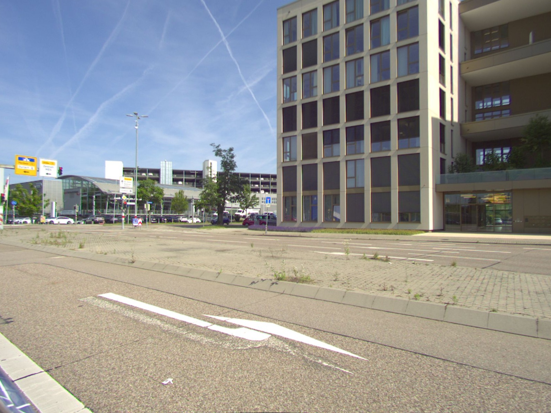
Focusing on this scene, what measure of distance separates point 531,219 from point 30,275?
36.9 meters

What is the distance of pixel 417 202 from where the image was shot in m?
32.9

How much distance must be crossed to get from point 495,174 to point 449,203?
4849 mm

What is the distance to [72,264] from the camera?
9.94 m

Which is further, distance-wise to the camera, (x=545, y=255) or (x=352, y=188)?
(x=352, y=188)

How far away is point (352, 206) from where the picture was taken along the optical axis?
3661cm

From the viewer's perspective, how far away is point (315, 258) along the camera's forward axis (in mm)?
9818

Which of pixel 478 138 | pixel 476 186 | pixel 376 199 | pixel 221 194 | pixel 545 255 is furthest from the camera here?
pixel 221 194

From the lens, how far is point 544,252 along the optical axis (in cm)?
1374

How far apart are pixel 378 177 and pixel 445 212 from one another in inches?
300

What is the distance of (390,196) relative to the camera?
34.3m

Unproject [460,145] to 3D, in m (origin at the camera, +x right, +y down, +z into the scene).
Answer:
(21.74, -7.04, 40.91)

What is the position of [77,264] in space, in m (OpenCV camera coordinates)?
(-5.81, 1.66, 9.96)

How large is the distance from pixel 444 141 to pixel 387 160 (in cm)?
724

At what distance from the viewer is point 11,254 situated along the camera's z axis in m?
13.2

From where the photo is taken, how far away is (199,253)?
11.3 meters

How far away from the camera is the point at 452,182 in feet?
111

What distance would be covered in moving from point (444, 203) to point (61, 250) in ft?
111

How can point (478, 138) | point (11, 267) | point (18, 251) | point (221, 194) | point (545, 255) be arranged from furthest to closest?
1. point (221, 194)
2. point (478, 138)
3. point (18, 251)
4. point (545, 255)
5. point (11, 267)

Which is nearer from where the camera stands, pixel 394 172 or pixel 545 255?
pixel 545 255

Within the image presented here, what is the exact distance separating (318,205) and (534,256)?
88.8 ft

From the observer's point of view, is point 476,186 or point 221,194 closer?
point 476,186

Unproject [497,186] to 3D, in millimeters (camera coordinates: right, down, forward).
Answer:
(19594, -1756, 30747)
